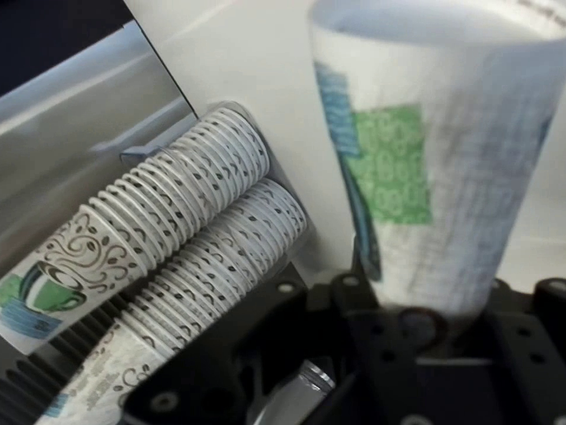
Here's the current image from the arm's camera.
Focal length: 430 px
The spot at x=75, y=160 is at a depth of 46.7 centimeters.
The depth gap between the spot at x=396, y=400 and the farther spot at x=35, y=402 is 37.8 centimeters.
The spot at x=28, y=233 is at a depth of 44.8 centimeters.
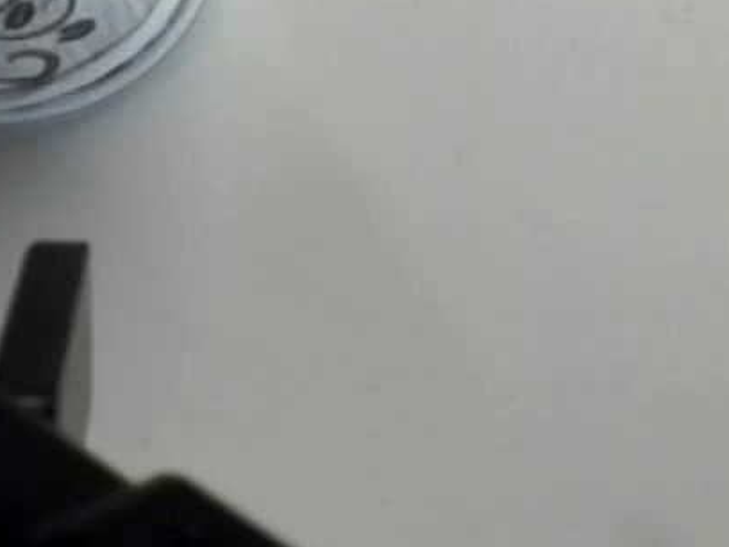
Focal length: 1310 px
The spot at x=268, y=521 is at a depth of 23.2 centimeters.
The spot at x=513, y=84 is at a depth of 23.6 centimeters.
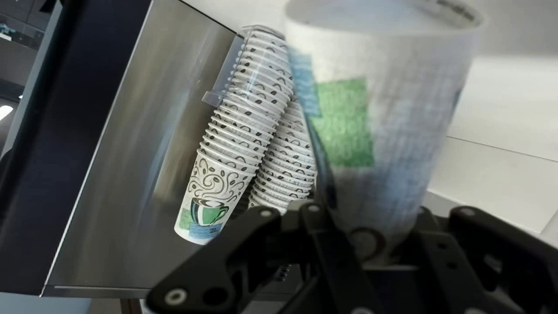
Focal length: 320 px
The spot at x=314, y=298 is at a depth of 8.4 centimeters.
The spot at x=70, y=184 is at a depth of 42.3 centimeters.
